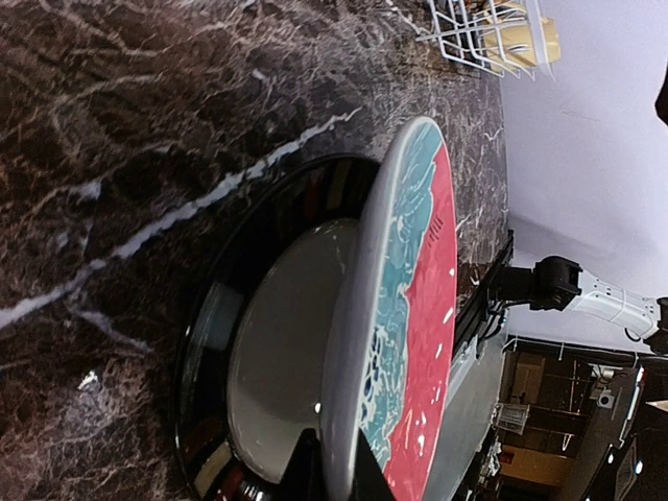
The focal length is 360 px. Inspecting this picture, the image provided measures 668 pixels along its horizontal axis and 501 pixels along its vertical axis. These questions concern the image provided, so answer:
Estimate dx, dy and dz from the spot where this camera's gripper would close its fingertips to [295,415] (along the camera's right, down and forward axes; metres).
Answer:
(-0.018, 0.031, 0.079)

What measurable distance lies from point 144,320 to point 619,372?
3.220 ft

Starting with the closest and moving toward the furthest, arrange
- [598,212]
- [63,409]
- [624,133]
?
[63,409] < [624,133] < [598,212]

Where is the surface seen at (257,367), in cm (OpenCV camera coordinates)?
(-3.0, 5.1, 15.1)

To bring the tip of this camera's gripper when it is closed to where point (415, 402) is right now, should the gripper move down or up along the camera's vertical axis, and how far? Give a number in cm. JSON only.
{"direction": "down", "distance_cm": 3.6}

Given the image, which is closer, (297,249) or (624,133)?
(297,249)

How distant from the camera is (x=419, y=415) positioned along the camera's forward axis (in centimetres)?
19.9

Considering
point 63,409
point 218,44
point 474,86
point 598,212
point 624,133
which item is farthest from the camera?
point 598,212

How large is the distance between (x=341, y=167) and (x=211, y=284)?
0.275 feet

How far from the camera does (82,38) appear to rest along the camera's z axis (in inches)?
3.48

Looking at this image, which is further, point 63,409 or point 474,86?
point 474,86

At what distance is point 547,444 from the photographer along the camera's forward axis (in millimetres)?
3692

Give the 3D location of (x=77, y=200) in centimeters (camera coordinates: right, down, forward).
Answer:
(-8.2, -1.7, 9.8)

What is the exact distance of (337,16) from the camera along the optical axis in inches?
7.68

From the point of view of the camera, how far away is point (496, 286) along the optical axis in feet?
1.840

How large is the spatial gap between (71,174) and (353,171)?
12.5 centimetres

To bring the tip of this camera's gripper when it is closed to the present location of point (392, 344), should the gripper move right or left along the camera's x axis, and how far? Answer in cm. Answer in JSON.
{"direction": "right", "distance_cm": 3.0}

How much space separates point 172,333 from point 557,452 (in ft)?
17.675

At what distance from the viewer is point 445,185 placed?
0.639 feet

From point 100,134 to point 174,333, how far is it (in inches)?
3.19

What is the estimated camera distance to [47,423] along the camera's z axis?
8.9cm

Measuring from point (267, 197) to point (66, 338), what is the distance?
0.294 ft

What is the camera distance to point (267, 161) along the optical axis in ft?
0.541

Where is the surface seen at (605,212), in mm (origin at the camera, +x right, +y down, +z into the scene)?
(605, -85, 606)

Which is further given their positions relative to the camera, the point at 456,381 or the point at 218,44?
the point at 456,381

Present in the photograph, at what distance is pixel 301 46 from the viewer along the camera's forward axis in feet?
0.570

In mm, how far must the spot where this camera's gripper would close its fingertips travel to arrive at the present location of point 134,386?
80
